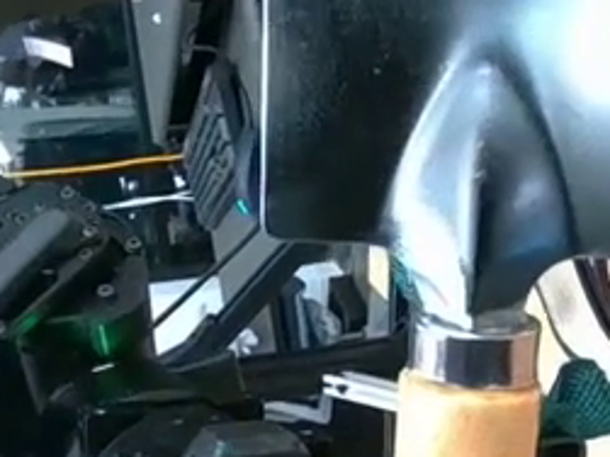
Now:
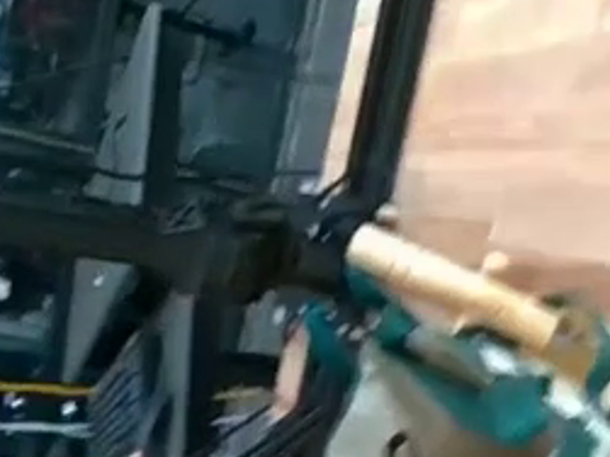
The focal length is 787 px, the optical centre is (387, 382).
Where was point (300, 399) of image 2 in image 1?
hidden
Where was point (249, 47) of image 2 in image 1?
out of view
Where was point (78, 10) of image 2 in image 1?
out of view
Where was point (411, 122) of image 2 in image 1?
out of view
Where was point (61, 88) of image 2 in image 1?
out of view
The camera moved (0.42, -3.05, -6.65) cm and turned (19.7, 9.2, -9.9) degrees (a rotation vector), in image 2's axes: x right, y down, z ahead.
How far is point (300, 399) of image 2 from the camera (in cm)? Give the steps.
In image 1: hidden, so can't triangulate
Depth by eye: about 77.3 cm
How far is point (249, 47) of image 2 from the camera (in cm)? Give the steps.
In image 1: out of view, so can't triangulate
Depth by eye: about 379.5 cm
